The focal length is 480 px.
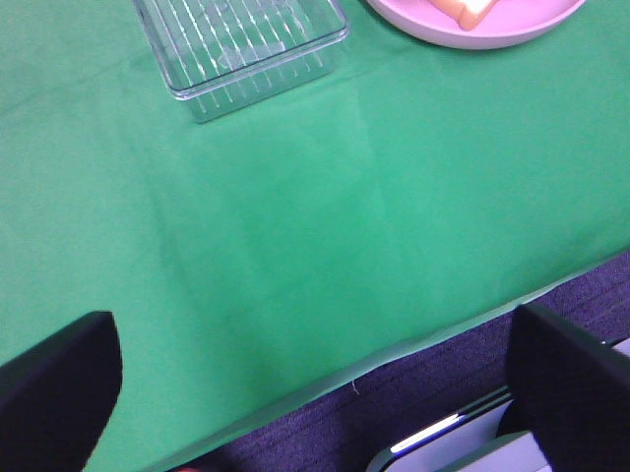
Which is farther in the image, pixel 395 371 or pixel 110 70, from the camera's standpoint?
pixel 395 371

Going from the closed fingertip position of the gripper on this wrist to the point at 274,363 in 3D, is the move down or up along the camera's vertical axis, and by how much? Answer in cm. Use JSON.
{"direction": "down", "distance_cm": 6.4}

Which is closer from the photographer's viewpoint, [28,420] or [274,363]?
[28,420]

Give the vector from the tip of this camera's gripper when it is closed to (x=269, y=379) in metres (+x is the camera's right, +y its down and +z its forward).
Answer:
(-0.028, 0.073, 0.189)

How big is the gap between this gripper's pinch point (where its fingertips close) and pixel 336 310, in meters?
0.206

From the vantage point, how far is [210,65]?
0.384 m

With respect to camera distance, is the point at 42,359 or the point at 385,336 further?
the point at 385,336

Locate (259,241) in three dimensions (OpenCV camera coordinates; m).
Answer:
(-0.038, 0.019, 0.339)

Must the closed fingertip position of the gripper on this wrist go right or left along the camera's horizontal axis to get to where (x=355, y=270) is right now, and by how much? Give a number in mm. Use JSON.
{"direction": "right", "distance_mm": 29}

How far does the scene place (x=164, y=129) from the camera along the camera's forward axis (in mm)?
366

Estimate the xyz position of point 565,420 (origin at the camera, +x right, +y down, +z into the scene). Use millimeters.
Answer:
(51, 41, 98)

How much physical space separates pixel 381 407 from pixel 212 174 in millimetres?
780

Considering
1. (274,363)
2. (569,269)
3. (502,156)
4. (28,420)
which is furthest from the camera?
(502,156)

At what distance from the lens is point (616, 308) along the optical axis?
1.091m

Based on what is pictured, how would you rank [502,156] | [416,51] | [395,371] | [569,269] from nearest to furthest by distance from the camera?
[569,269] → [502,156] → [416,51] → [395,371]

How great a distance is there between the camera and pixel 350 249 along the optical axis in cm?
33.8

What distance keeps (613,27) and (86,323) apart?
45.3cm

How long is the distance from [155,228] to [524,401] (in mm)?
280

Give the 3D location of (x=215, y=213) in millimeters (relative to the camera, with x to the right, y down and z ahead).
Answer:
(-70, 0, 345)

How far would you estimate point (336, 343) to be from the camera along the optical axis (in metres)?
0.317

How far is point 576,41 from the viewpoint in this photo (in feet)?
1.297

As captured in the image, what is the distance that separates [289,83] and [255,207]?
0.335 ft

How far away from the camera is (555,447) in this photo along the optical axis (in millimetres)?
102

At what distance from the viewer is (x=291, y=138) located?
0.365m

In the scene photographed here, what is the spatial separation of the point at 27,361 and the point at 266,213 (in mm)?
256

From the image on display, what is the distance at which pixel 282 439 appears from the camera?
37.80 inches

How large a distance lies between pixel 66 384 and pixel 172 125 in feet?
0.969
